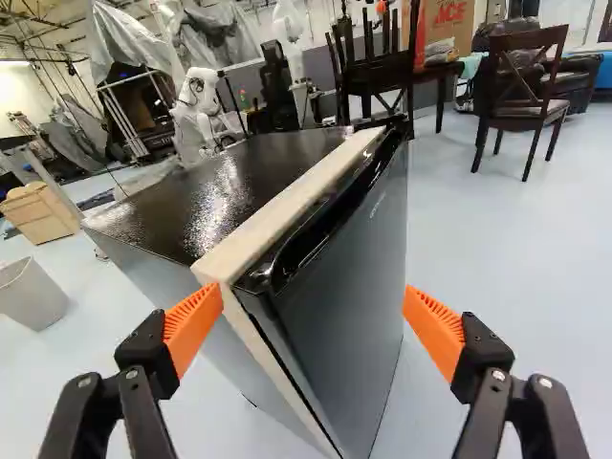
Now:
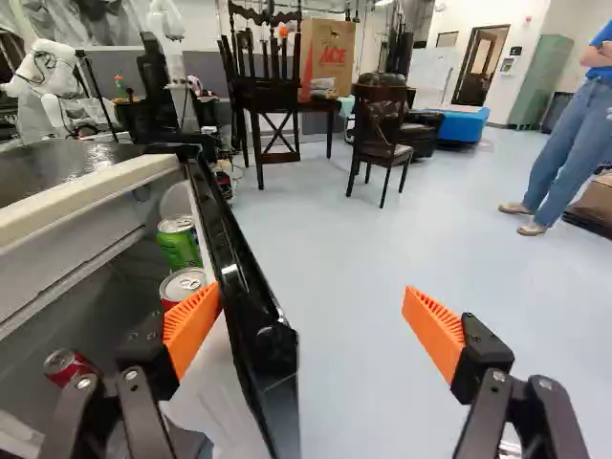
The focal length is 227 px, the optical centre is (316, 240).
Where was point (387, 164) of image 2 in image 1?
[537, 126]
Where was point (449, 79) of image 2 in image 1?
[593, 12]
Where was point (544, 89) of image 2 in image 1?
out of view
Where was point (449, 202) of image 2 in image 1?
out of view
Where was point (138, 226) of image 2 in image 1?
hidden
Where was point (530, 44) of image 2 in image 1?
out of view
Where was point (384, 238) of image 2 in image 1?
[537, 217]
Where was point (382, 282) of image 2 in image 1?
[545, 269]
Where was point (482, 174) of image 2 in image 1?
out of view
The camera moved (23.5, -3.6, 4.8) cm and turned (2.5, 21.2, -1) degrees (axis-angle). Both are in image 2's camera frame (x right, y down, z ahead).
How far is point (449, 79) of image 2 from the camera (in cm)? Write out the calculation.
Match in image 1: (593, 12)
Lens distortion: too large to triangulate
Depth: about 568.3 cm
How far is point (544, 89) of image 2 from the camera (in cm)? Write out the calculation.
Match in image 1: out of view, so can't triangulate
Depth: about 475.0 cm
